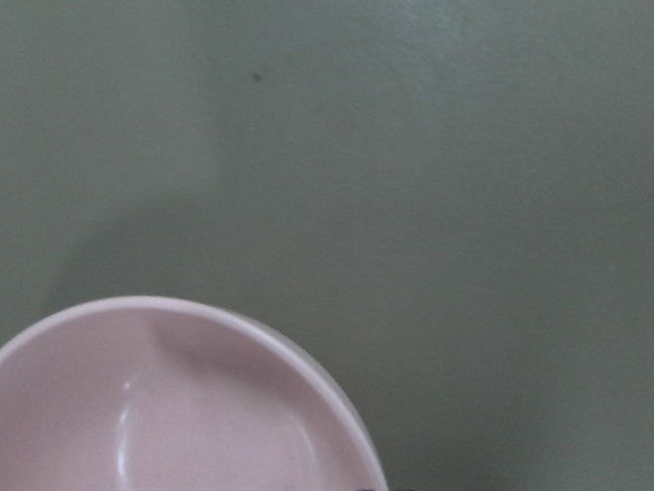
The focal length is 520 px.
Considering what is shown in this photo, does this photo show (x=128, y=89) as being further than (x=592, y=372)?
Yes

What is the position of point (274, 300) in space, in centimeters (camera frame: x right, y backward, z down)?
(-2.0, -20.3, 2.1)

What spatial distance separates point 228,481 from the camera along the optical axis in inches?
7.65

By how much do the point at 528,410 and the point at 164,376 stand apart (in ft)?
0.44

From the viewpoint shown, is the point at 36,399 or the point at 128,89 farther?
the point at 128,89

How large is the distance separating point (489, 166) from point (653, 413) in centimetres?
10.6

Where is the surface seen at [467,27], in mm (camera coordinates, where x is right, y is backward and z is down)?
(51, -189, -80)

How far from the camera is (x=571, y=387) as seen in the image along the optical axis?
0.19m

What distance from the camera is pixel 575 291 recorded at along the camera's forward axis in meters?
0.19

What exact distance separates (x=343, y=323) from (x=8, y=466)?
122mm

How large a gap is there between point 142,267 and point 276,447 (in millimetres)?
86

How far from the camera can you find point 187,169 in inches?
8.09

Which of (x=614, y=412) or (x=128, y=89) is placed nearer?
(x=614, y=412)

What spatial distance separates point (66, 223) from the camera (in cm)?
21.3

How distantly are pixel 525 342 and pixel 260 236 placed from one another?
10.6 centimetres

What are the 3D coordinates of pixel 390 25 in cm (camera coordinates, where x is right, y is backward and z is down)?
(2.3, -19.3, -8.2)

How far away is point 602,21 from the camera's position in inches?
7.20

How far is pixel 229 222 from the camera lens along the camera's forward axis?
8.03 inches

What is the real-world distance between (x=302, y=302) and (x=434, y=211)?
60 mm

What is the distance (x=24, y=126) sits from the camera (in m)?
0.21

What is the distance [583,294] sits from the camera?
7.37 inches
